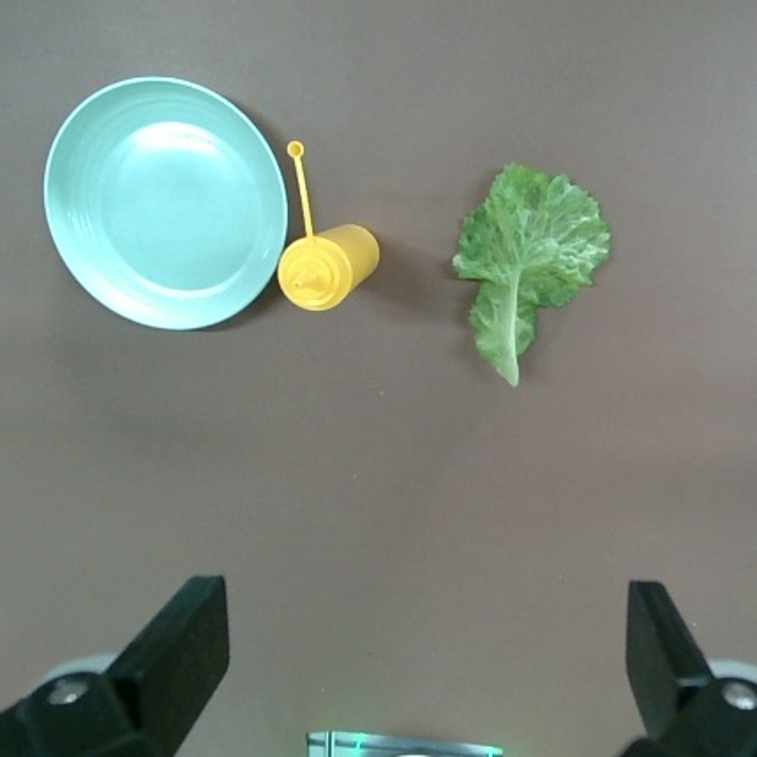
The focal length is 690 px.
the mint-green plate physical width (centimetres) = 19.6
